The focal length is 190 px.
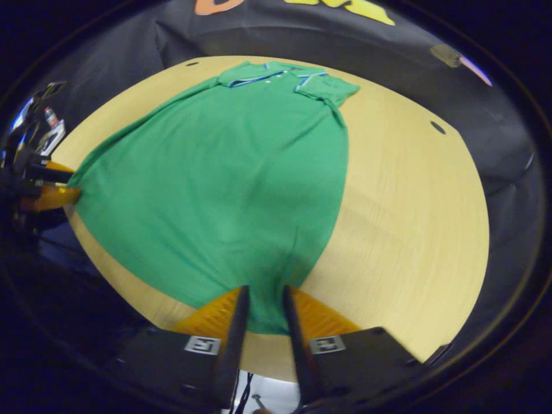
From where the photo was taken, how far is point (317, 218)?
17.0 centimetres

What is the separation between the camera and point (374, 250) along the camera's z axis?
6.27 inches

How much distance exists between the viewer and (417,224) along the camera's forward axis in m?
0.174

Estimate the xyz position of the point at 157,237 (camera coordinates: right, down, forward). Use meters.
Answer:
(-0.110, 0.032, 0.146)

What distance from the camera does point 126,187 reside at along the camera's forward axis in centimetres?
16.7

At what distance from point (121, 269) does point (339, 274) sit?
21.6 cm

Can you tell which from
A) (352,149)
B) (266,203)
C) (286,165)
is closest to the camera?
(266,203)

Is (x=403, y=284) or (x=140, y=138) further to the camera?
(x=140, y=138)

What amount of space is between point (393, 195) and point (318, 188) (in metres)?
0.099

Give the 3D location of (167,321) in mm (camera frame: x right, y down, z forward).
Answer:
(-95, 115, 113)

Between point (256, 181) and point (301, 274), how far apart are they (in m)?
0.107

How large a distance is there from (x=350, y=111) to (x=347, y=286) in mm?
310

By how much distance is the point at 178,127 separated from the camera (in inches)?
8.49

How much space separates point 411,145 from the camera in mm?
244

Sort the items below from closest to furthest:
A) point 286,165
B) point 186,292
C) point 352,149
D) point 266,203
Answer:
1. point 186,292
2. point 266,203
3. point 286,165
4. point 352,149

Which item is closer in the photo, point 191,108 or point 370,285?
point 370,285

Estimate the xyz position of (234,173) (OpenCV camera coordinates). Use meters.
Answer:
(-0.042, -0.039, 0.183)

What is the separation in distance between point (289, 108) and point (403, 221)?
0.237 metres

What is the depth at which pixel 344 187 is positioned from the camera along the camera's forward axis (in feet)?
0.622

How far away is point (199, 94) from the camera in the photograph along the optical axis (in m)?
0.268

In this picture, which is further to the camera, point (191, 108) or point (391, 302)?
point (191, 108)

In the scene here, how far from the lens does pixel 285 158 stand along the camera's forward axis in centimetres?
19.8
